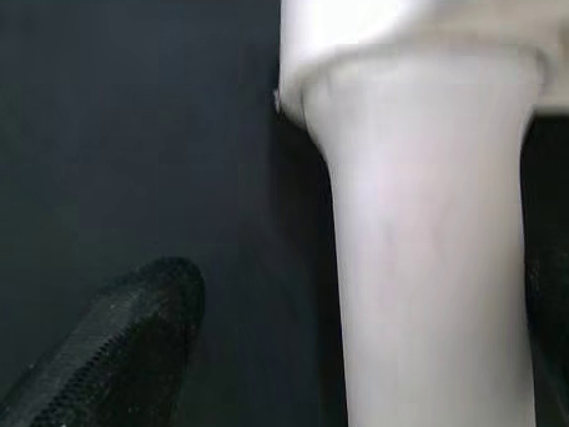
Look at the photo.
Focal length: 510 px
By my estimate, point (262, 145) is 5 in from the camera.
Depth-wise, of point (231, 225) and point (180, 382), the nearer is point (180, 382).
The actual distance between the round white leg @ (437, 299) and point (231, 225) is close to 2 in.
The round white leg @ (437, 299) lies at roughly 3 in from the camera.
